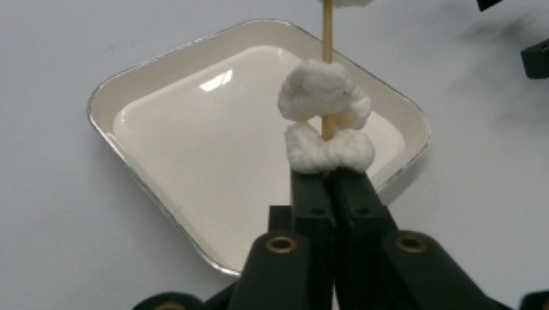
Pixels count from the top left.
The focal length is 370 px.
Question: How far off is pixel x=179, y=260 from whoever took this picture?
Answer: 6.5 inches

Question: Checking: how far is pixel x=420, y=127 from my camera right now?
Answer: 8.3 inches

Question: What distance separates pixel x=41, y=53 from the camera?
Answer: 9.8 inches

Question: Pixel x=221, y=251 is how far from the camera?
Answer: 6.6 inches

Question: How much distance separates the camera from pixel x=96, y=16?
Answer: 11.1 inches

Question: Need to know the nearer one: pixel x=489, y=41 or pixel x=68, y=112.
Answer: pixel x=68, y=112

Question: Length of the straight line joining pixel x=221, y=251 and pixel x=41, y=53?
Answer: 7.6 inches

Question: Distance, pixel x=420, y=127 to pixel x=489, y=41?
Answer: 6.1 inches

